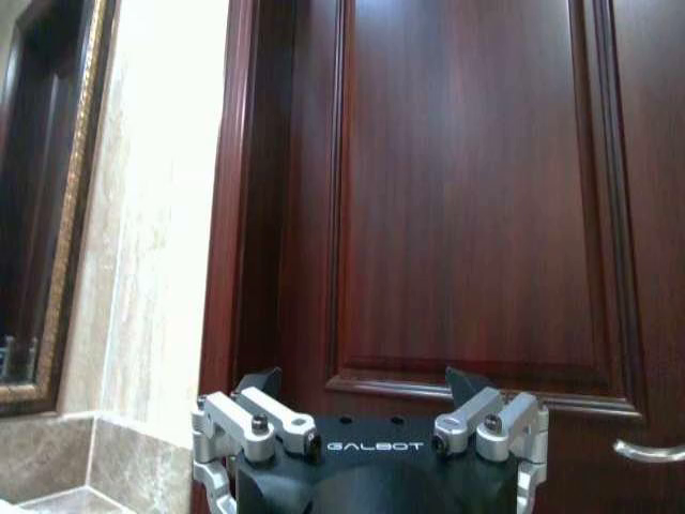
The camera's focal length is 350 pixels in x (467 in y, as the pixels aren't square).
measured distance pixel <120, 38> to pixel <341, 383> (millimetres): 883
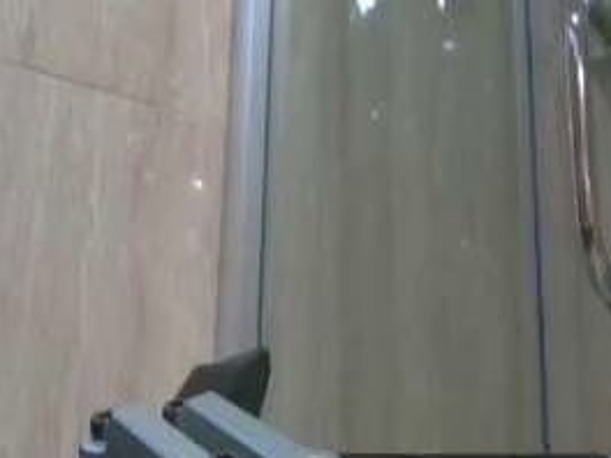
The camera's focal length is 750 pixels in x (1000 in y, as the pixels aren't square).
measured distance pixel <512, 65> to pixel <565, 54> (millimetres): 46
